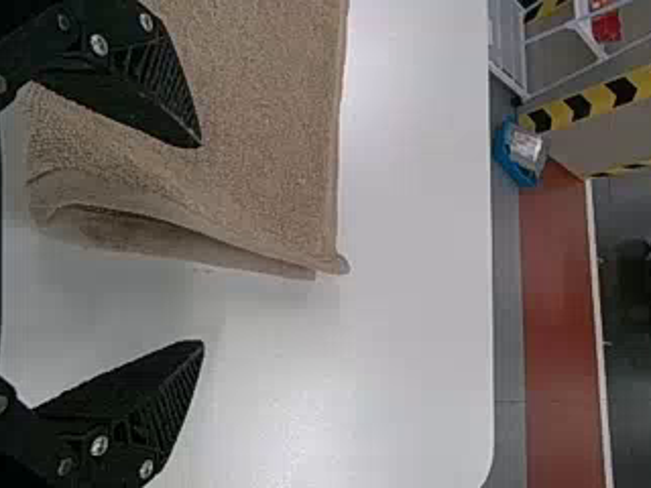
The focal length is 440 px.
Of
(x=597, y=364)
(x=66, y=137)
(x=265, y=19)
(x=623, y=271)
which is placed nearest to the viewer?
(x=66, y=137)

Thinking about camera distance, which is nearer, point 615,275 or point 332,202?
point 332,202

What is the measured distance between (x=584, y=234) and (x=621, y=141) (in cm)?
64.0

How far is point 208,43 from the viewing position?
0.255m

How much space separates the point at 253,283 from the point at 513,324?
1.881 m

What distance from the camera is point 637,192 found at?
3.417 m

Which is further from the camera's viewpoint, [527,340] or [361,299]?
[527,340]

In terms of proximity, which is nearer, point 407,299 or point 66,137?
point 66,137

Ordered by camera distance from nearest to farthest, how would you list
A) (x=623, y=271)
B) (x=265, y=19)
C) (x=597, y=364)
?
(x=265, y=19)
(x=597, y=364)
(x=623, y=271)

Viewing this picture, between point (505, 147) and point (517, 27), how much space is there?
73.6 centimetres

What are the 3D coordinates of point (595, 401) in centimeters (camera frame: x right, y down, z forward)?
(149.9, 88.0, 230.5)

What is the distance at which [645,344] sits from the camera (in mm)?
2979

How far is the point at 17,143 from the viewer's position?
20.2 centimetres

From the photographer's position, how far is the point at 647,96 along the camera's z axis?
1733mm

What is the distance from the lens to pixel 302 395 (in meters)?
0.266

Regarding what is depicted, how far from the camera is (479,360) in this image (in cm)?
37.4

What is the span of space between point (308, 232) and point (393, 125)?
0.465 feet

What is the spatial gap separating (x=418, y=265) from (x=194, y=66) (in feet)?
0.685

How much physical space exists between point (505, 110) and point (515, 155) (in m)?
0.304

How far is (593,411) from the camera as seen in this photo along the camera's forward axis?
89.61 inches

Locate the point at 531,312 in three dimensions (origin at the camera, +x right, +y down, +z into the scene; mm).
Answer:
(982, 325, 2008)

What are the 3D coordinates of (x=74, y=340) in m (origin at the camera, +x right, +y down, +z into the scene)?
(-0.110, 0.042, 0.205)

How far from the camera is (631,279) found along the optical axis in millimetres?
2992
